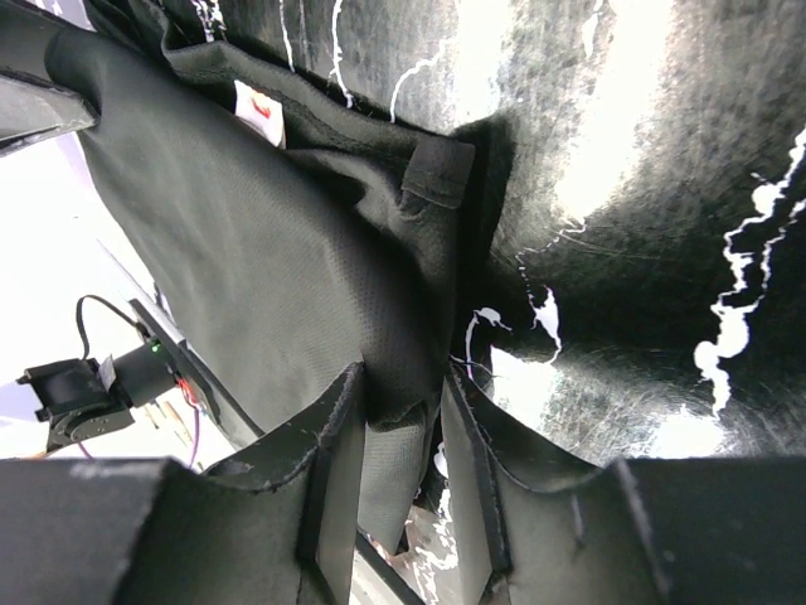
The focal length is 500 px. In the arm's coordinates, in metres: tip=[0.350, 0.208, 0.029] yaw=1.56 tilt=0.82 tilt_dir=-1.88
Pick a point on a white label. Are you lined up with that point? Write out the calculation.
White label: pixel (261, 112)
Where the gripper would land if lowered vertically: (402, 372)
Error right in the picture ≈ -0.090 m
Error up in the picture ≈ 0.055 m
Picture right, in the arm's axes = (cos(yaw), sin(yaw)) = (cos(1.56), sin(1.56)) = (0.011, 1.000)
Picture up, in the arm's axes = (-sin(yaw), cos(yaw)) = (-1.000, 0.011)
Move = error right · picture right + error up · picture up = -0.090 · (0.011, 1.000) + 0.055 · (-1.000, 0.011) = (-0.056, -0.089) m
Goal = tip + move = (0.350, 0.208) + (-0.056, -0.089) = (0.294, 0.119) m
Length of the move = √((-0.056)² + (-0.089)²) = 0.105 m
Lined up (within 0.02 m)? 0.105 ≥ 0.02, so no
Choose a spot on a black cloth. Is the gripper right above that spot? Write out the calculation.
Black cloth: pixel (304, 259)
Where the gripper would land if lowered vertically: (402, 372)
Error right in the picture ≈ -0.042 m
Error up in the picture ≈ 0.023 m
Picture right, in the arm's axes = (cos(yaw), sin(yaw)) = (cos(1.56), sin(1.56)) = (0.011, 1.000)
Picture up, in the arm's axes = (-sin(yaw), cos(yaw)) = (-1.000, 0.011)
Move = error right · picture right + error up · picture up = -0.042 · (0.011, 1.000) + 0.023 · (-1.000, 0.011) = (-0.023, -0.042) m
Goal = tip + move = (0.350, 0.208) + (-0.023, -0.042) = (0.327, 0.166) m
Length of the move = √((-0.023)² + (-0.042)²) = 0.048 m
Lined up (within 0.02 m)? 0.048 ≥ 0.02, so no
